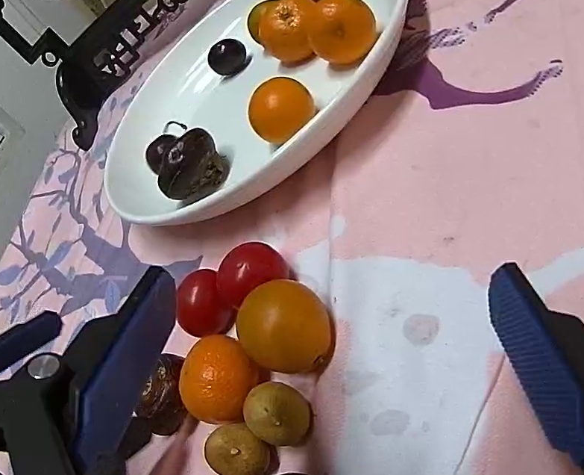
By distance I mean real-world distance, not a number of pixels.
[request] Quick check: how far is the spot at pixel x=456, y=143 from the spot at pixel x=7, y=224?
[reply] 1383 mm
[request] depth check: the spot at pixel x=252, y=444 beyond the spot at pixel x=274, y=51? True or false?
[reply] false
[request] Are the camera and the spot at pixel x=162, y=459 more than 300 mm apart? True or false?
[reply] false
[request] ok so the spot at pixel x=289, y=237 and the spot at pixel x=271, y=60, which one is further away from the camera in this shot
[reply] the spot at pixel x=271, y=60
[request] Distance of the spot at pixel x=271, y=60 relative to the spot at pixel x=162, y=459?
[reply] 271 mm
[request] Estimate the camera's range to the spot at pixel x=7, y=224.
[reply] 1207 mm
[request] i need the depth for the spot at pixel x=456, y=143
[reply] 189 mm
